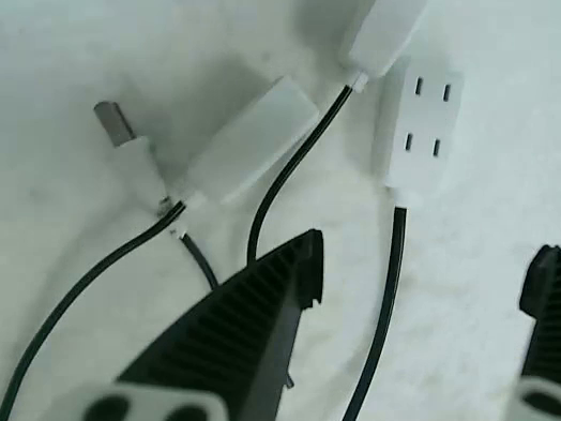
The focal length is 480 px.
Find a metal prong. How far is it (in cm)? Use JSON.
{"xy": [112, 125], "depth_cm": 19.4}
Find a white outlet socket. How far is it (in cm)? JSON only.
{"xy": [420, 123], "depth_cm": 21.5}
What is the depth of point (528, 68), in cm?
24.5
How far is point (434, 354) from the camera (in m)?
0.227
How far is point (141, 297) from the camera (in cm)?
20.0
